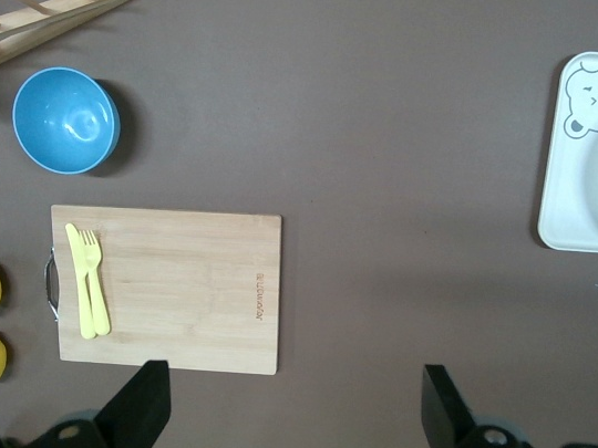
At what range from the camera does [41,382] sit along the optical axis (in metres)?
0.69

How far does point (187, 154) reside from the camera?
61.4 cm

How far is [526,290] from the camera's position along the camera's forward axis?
0.60m

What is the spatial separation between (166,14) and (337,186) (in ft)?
1.07

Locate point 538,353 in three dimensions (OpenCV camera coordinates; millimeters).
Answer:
(354, 192, 610)

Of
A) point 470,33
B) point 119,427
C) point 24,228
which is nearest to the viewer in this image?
point 119,427

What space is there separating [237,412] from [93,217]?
0.36 metres

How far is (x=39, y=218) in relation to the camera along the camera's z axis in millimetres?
647

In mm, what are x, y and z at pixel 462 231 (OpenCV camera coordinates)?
(232, 11, 596)

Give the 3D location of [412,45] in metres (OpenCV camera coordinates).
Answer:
(0.153, -0.239, 0.567)

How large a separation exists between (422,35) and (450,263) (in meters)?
0.32

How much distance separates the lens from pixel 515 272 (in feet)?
1.96

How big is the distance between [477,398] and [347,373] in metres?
0.20

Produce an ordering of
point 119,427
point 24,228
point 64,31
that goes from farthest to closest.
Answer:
point 24,228 → point 64,31 → point 119,427

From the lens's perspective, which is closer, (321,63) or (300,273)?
(321,63)

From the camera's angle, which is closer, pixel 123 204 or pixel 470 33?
pixel 470 33

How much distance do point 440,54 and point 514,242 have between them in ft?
0.92

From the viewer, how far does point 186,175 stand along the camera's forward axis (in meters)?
0.62

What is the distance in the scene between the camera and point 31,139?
0.59 metres

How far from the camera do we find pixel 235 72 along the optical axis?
592mm

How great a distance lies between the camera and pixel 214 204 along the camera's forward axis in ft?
2.04

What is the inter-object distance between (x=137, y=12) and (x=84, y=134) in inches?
7.15

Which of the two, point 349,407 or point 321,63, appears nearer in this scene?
point 321,63
